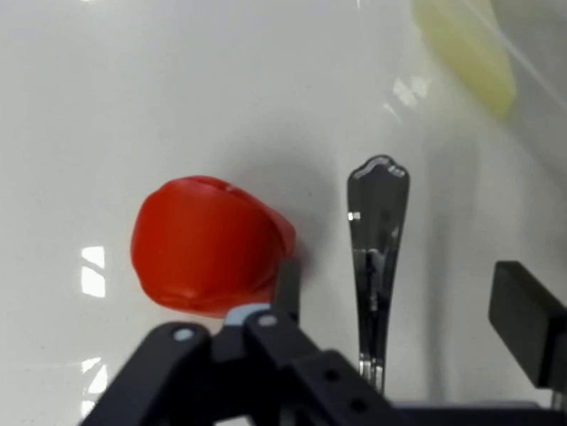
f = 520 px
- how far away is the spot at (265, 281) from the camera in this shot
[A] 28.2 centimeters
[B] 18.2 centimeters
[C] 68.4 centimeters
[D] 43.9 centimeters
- B
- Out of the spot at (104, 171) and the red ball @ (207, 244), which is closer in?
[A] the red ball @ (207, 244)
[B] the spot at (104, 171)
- A
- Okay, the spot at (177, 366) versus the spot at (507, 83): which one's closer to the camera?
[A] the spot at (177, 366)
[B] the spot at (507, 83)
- A
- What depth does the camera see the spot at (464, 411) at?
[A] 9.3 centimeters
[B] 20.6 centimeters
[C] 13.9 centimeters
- A
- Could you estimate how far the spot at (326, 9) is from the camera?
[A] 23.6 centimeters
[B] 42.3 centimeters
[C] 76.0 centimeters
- A
